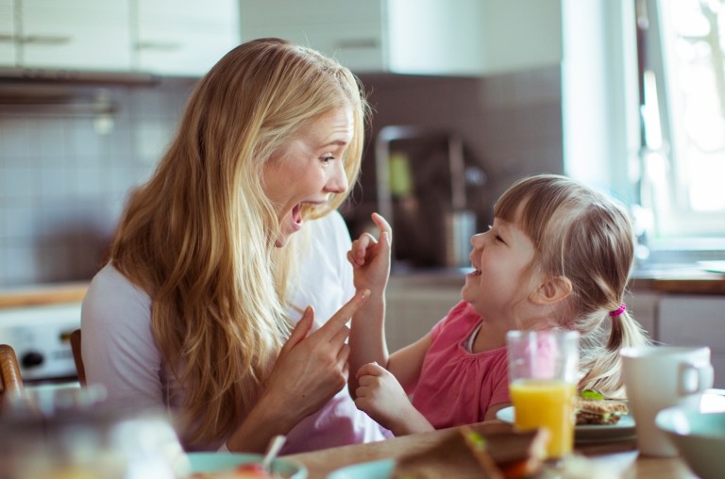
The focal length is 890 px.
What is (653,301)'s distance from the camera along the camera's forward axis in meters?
2.50

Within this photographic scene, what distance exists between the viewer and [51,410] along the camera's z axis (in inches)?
26.0

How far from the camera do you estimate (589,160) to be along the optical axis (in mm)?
3402

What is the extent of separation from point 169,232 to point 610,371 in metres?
0.75

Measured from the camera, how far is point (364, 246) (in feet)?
5.40

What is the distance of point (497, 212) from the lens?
1.62m

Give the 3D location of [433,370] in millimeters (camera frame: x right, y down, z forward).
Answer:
(132, 242, 1649)

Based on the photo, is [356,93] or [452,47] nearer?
[356,93]

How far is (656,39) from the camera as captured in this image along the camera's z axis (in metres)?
3.32

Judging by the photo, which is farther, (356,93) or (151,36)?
(151,36)

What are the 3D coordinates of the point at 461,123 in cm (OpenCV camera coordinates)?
(42, -49, 378)

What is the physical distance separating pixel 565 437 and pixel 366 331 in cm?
74

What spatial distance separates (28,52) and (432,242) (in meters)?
1.77

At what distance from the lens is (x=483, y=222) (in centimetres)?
366

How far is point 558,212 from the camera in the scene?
1.52 metres

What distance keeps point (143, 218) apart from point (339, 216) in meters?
0.53

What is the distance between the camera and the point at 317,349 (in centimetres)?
137

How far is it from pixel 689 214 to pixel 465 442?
107 inches

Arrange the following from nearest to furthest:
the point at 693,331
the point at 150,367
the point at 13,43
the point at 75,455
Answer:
the point at 75,455
the point at 150,367
the point at 693,331
the point at 13,43

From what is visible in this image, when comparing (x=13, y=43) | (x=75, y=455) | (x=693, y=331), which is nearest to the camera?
(x=75, y=455)

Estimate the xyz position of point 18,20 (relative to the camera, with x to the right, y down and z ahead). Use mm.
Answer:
(-1233, -787, 3189)

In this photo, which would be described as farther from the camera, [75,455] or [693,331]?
[693,331]

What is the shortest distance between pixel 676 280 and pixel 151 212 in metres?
1.53
